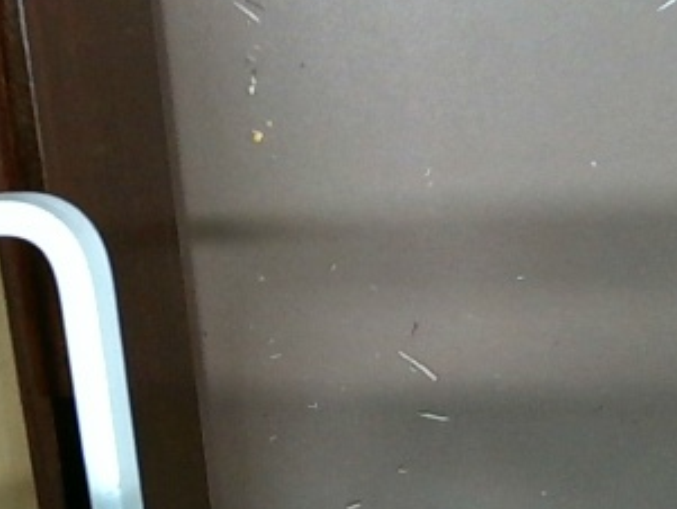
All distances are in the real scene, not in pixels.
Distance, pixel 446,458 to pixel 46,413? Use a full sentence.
distance from pixel 446,458 to pixel 46,413 is roughly 18.5 centimeters
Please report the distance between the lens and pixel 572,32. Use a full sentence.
The distance between the lens and pixel 572,32 is 30.0 centimeters.
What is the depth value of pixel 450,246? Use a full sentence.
The z-distance from the camera to pixel 450,246 is 32.2 centimeters.
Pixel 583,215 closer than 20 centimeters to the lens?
No
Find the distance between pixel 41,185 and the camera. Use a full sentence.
The z-distance from the camera to pixel 41,185 is 20.9 centimeters.
